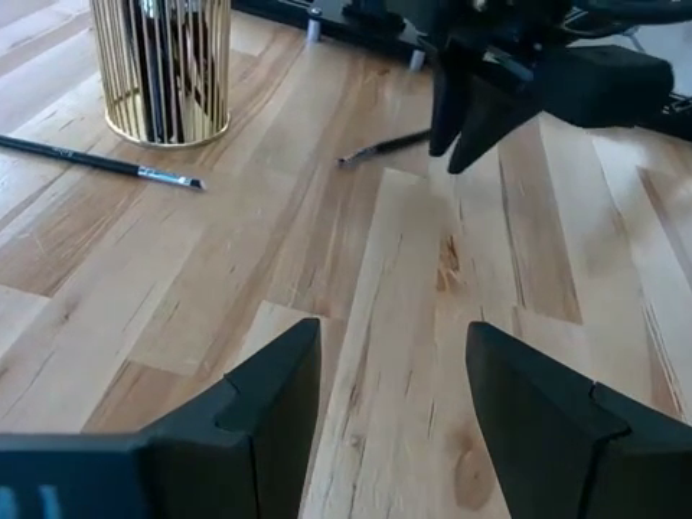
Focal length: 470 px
> Does pointing the jaws straight at the cup near (x=162, y=72) require an upward or a downward shift in the gripper camera image? Tell me briefly.
It's up.
> Would lining up on the cup near (x=162, y=72) mean heading right? Answer yes or no.
No
> If we only count the gripper's forward direction, how far is the cup near (x=162, y=72) from the fingertips? Tell me briefly.
198mm in the pointing direction.
